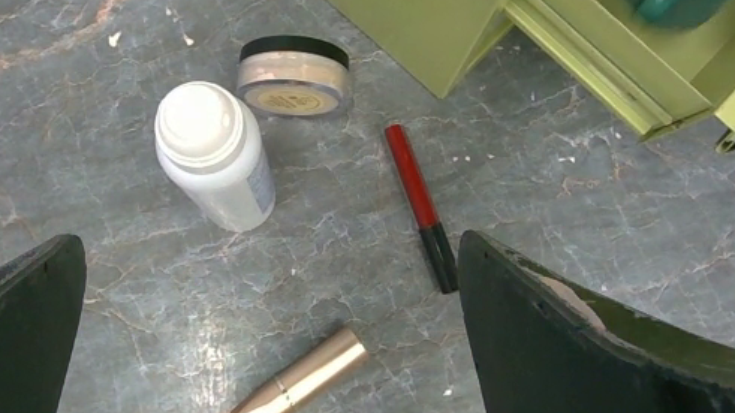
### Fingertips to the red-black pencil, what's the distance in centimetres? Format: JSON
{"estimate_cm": 23.1}

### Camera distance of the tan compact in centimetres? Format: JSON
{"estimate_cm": 33.5}

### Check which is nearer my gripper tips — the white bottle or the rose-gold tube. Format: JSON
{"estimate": "white bottle"}

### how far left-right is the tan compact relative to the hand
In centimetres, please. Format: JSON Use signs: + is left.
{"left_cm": -1.3}

